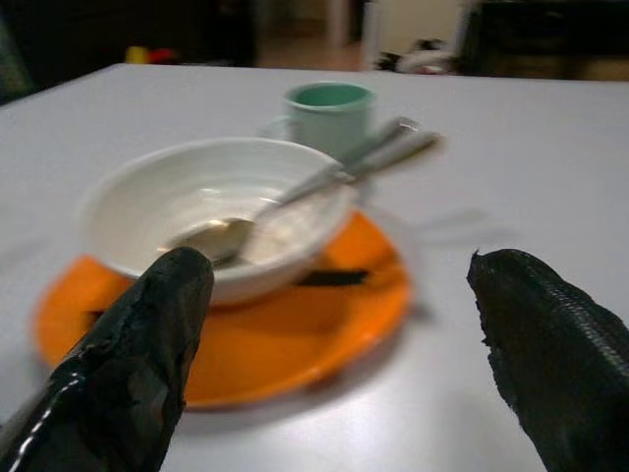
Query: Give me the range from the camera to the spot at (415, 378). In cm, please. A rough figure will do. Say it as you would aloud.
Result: twenty-one centimetres
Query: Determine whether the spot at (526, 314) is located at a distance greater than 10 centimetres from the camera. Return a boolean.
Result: false
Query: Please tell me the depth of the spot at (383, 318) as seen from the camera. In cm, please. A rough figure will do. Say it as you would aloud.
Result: twenty-two centimetres
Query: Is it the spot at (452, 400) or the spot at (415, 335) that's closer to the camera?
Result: the spot at (452, 400)
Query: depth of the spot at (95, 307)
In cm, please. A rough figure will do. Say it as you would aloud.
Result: twenty-four centimetres
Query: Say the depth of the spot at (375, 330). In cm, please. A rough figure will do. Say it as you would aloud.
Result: twenty-one centimetres
